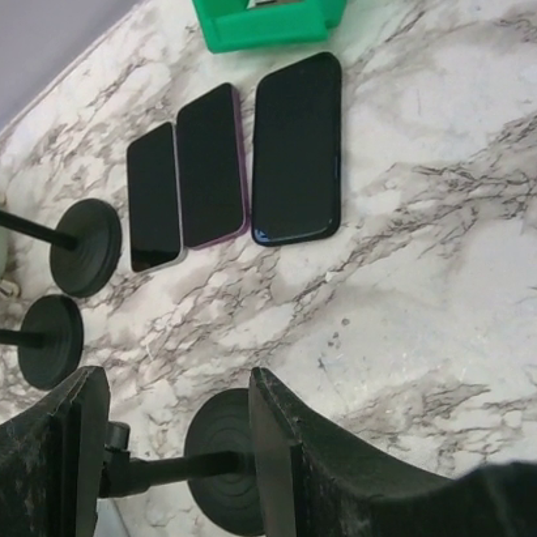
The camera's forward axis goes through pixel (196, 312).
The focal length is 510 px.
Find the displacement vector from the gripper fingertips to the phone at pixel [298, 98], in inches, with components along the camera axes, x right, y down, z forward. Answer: (3.5, -7.5, 10.3)
